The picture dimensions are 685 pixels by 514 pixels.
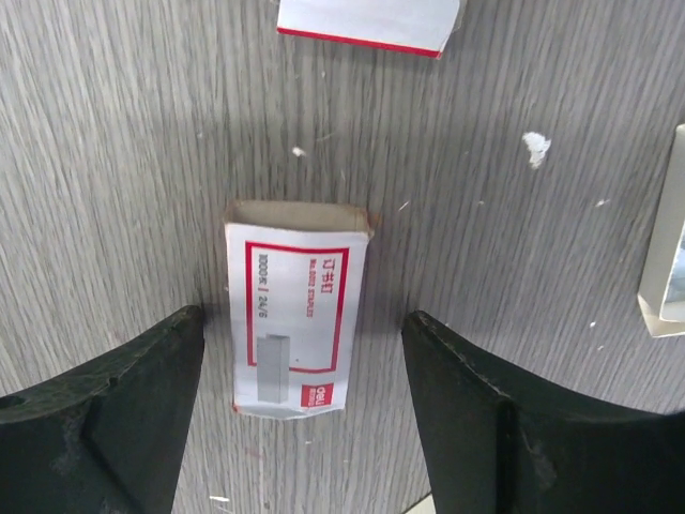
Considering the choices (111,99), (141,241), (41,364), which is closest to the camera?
(111,99)

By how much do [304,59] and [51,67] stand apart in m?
0.06

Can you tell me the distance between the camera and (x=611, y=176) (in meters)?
0.13

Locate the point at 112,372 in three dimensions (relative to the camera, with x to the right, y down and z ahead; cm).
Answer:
(-4.5, 2.2, 8.7)

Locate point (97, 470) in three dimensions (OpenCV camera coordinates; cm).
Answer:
(-4.1, 3.5, 7.3)

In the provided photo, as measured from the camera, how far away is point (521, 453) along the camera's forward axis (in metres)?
0.07

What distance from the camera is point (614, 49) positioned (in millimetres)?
115

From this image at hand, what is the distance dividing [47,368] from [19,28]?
111mm

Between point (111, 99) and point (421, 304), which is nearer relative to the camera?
point (111, 99)

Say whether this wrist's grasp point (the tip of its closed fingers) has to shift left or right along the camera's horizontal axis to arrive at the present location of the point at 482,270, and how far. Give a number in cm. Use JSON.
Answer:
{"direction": "right", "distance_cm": 5.6}

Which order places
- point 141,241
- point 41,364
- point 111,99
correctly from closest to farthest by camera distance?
1. point 111,99
2. point 141,241
3. point 41,364

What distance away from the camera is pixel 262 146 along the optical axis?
12.1cm

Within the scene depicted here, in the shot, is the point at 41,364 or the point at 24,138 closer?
the point at 24,138

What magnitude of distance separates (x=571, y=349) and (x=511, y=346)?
21mm

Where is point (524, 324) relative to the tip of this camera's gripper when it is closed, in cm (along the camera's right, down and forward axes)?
(7.3, 0.3, 0.8)

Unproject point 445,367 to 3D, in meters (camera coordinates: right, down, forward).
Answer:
(0.023, 0.025, 0.104)

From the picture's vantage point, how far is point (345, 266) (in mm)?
125

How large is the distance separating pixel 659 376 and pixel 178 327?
16.7 cm

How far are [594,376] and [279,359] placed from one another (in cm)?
11.4

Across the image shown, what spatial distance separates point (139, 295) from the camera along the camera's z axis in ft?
0.47

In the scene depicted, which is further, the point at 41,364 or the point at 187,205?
the point at 41,364

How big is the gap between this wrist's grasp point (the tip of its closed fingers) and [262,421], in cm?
5.2

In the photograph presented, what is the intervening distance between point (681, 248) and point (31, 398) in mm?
157

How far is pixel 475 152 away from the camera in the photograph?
0.13 m

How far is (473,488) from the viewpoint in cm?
8.8

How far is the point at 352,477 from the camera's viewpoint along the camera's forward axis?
0.19 m

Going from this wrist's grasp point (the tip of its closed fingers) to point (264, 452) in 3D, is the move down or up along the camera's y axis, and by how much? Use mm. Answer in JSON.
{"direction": "down", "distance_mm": 59}
